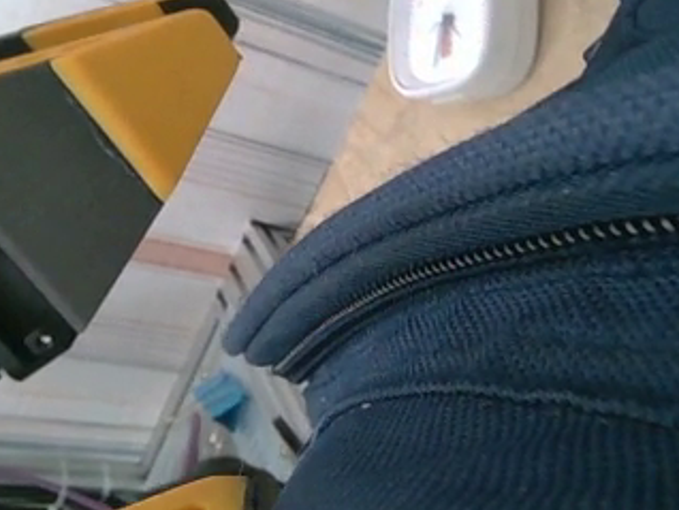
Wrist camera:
depth from camera for the surface at (436, 124)
Spell it out.
fifty-four centimetres
Give the 3D distance separating the surface at (564, 65) and the surface at (317, 28). Spell it out.
twenty-five centimetres
Tell me the distance from the viewpoint to the surface at (564, 65). Spell it out.
forty-five centimetres
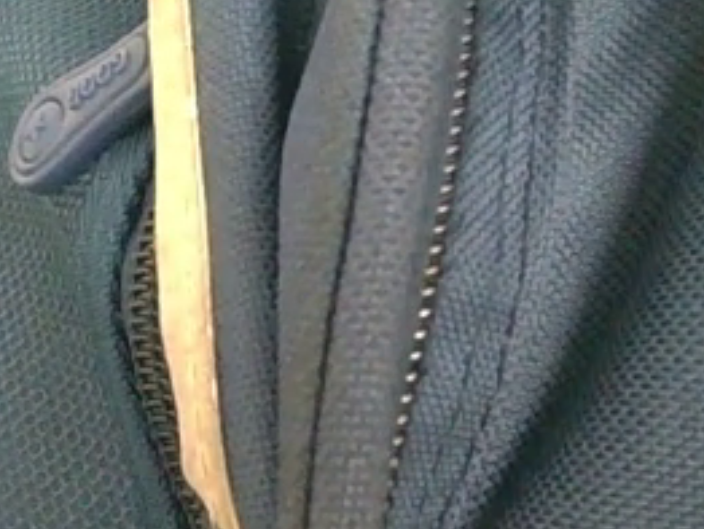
depth from camera for the surface at (170, 500)
Spell it out.
eleven centimetres
Give the 3D distance separating the surface at (170, 511) and the surface at (364, 162). Spell it out.
six centimetres
Tell me the distance from the viewpoint to the surface at (170, 511). Spell it out.
eleven centimetres
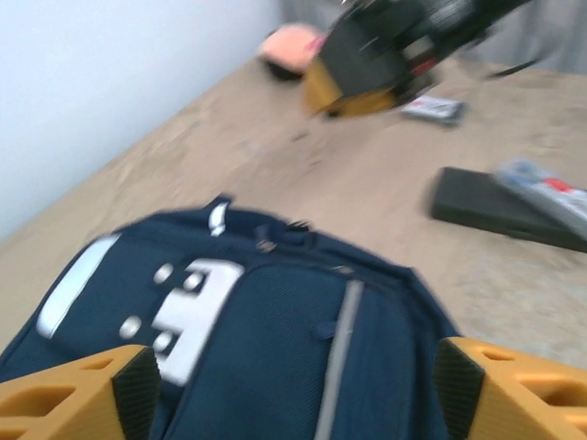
depth from camera for the surface at (225, 397)
Spell it out.
twenty-eight centimetres
Give the 3D distance separating the surface at (115, 376) and the surface at (433, 410). Spell it out.
twenty-five centimetres
Tell me the distance from the viewpoint to the surface at (254, 370). Spell it out.
twenty-nine centimetres
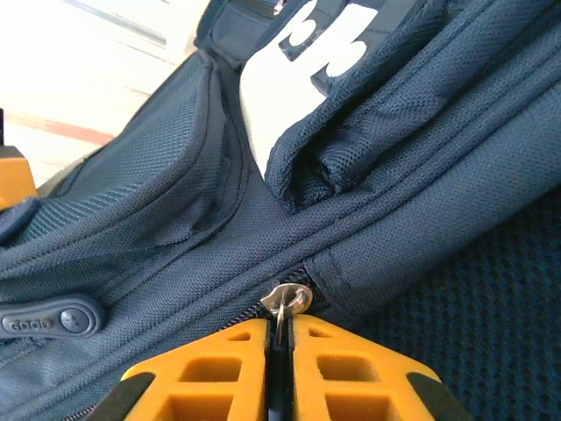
depth from camera for the surface at (31, 53)
Spell it out.
fifty-eight centimetres
Give the 3D distance separating the surface at (391, 155) and the surface at (190, 308). Spell it out.
seven centimetres
Tell me the distance from the viewpoint to the surface at (190, 308). Spell it out.
nine centimetres
